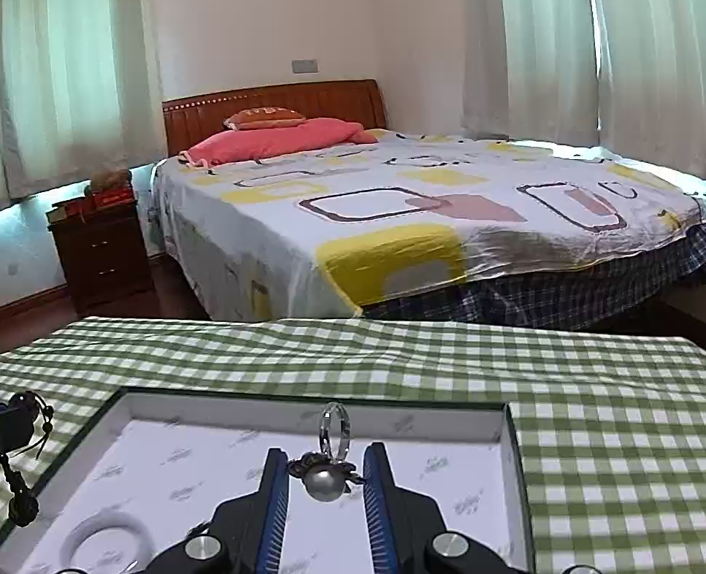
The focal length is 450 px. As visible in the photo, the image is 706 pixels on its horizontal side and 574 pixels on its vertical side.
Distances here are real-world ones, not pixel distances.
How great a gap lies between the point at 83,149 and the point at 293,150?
3.734 feet

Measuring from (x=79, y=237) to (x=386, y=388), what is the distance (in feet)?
6.646

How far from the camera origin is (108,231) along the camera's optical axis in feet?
6.321

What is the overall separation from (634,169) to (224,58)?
218.9cm

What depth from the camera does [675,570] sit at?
18.2cm

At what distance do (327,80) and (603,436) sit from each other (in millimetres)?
2793

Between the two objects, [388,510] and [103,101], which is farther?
[103,101]

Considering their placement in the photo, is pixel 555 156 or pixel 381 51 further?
pixel 381 51

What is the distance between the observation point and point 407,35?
2.409 metres

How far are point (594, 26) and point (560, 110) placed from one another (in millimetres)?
408

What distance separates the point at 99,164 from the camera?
206.2 cm

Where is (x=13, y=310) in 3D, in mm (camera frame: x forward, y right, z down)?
(2046, -1949, 63)

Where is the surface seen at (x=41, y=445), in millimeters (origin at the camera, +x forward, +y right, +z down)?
(327, -293, 140)

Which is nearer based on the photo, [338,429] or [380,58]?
[338,429]

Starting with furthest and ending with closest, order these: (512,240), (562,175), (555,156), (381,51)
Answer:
1. (381,51)
2. (555,156)
3. (562,175)
4. (512,240)

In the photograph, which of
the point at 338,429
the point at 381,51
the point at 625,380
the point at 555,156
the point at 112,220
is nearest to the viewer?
the point at 338,429

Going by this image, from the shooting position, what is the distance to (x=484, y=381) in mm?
379

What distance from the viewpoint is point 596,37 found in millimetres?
1373

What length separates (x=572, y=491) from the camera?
0.857 ft

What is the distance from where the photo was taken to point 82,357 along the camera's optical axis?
48.3 cm

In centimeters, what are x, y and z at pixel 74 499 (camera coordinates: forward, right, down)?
(26.9, -21.6, 15.8)

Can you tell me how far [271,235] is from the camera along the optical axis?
0.670 metres

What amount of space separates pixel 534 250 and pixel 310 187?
504 millimetres
